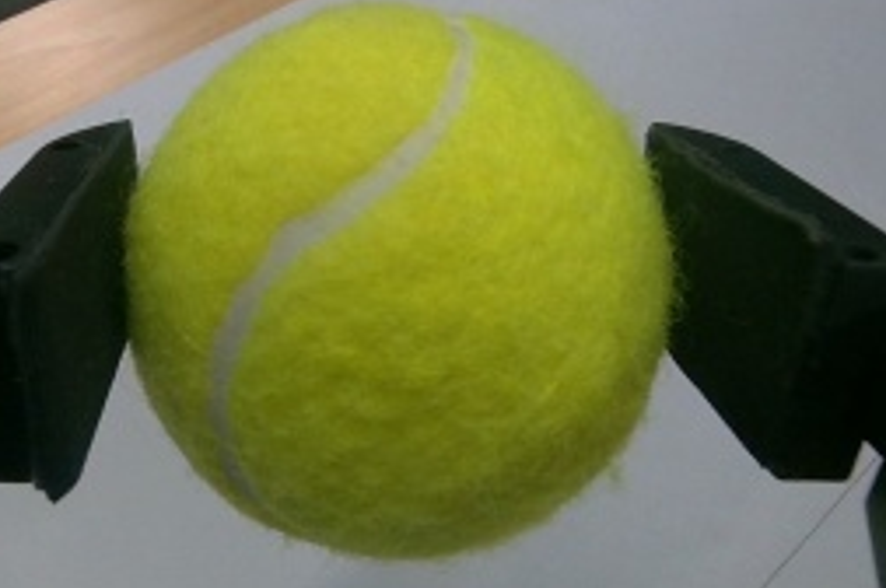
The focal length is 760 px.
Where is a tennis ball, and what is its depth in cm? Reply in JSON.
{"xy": [397, 246], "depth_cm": 7.6}
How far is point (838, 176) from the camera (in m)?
0.312
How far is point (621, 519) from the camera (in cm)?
23.2
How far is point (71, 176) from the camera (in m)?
0.092
